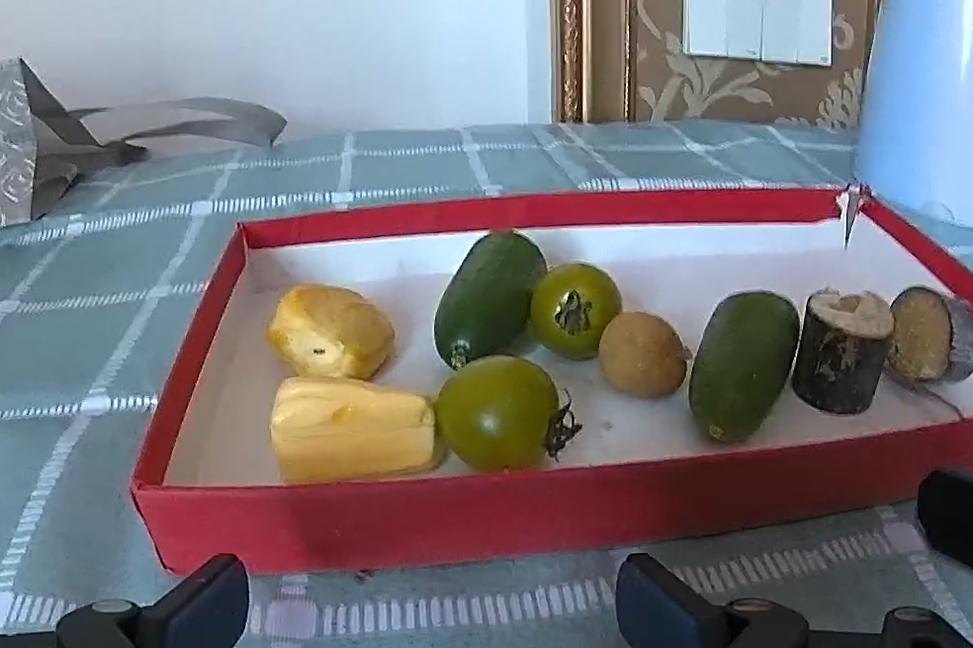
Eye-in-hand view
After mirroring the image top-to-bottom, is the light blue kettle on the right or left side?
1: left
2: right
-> 2
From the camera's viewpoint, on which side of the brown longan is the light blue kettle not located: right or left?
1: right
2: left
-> 2
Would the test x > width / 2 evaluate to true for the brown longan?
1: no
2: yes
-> 2
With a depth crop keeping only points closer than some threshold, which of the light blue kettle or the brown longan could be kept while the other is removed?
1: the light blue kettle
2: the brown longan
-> 2
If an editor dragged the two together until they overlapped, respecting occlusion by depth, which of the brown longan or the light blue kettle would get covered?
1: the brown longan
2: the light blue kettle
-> 2
